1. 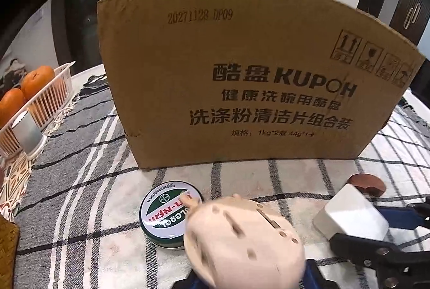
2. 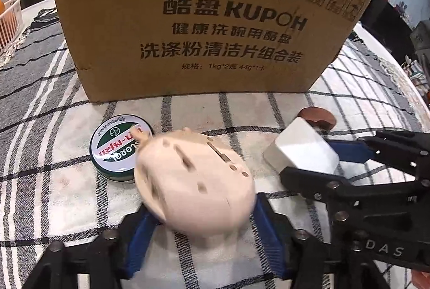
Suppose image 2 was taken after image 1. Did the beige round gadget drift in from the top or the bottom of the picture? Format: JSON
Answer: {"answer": "the bottom"}
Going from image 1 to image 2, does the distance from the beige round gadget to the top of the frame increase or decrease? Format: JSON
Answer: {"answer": "decrease"}
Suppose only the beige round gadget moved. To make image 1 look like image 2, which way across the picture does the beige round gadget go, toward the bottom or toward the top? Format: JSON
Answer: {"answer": "toward the top"}
